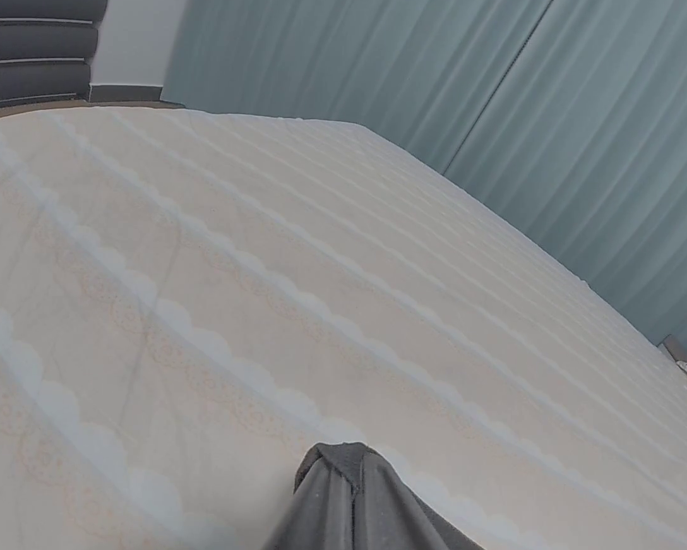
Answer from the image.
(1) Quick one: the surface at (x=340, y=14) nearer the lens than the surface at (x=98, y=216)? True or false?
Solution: False
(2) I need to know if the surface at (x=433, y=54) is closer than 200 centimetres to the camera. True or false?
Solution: True
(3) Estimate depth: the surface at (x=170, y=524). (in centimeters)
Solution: I'd say 9.6 centimetres.
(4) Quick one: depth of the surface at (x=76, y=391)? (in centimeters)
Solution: Depth: 11.6 centimetres.
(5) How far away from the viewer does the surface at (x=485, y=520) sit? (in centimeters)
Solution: Approximately 15.0 centimetres.
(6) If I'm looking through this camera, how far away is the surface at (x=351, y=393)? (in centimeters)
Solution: Around 18.6 centimetres.
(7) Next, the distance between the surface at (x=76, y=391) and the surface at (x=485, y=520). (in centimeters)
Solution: It comes to 22.2 centimetres.
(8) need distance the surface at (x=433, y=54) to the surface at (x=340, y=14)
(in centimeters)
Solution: About 44.9 centimetres, straight-line.
